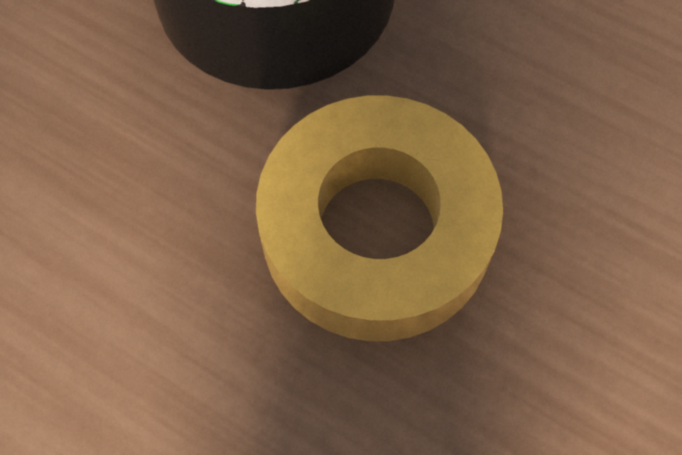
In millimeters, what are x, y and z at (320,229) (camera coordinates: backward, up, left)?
(-226, 0, 5)

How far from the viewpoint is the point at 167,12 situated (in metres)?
0.252

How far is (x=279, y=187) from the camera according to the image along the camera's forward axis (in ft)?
0.758

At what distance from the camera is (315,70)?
10.21 inches

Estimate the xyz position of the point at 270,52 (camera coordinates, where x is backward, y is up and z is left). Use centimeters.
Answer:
(-24.7, 4.9, 2.0)

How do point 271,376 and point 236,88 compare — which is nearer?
point 271,376

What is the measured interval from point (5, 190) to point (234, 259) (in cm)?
7.0

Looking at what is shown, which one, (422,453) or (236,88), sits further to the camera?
(236,88)

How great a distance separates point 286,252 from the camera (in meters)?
0.224

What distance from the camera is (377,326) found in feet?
0.728

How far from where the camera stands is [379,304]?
0.716 feet

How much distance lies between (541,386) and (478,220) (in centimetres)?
4.6

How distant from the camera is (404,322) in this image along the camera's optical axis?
0.723 ft

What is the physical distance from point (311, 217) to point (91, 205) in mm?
67

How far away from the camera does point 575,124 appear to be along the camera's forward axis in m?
0.260

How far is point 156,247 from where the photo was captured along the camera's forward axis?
245 mm

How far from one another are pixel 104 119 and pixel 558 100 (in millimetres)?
135

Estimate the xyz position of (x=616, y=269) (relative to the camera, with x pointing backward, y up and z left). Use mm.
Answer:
(-242, -12, -76)

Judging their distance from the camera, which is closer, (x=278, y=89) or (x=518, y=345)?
(x=518, y=345)

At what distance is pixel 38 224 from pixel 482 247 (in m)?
0.123

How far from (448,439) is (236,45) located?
12.0cm
